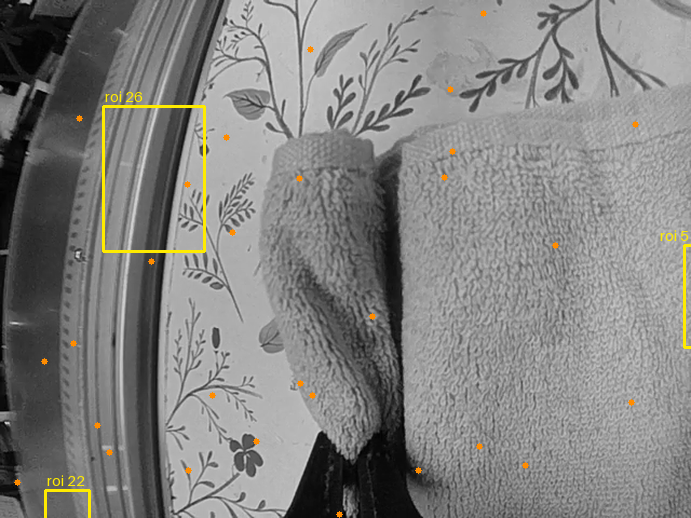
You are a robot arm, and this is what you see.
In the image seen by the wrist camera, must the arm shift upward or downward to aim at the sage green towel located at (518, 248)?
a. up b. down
a. up
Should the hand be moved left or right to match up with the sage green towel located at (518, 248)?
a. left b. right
b. right
